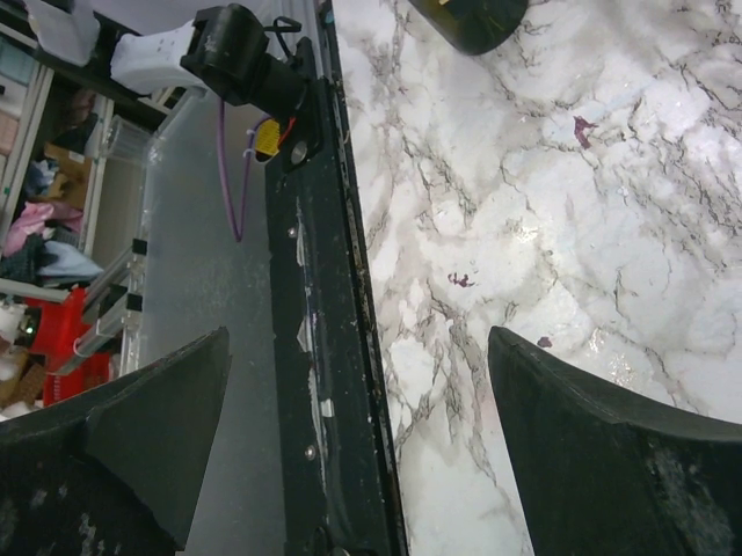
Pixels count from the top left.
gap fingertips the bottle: 32cm
